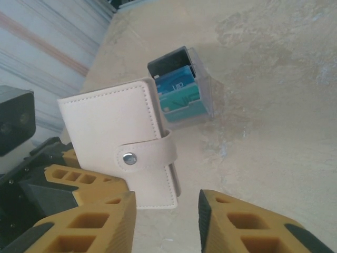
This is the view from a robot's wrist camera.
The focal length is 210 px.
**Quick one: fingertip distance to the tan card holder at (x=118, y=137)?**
roughly 71 mm

